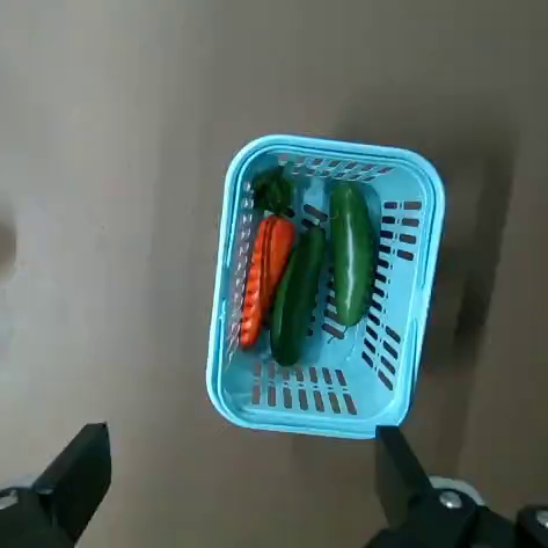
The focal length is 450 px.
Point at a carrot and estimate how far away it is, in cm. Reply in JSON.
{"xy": [265, 278], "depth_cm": 52.8}
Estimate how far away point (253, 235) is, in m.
0.540
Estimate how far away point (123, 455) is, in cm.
59.8
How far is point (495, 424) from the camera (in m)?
0.600
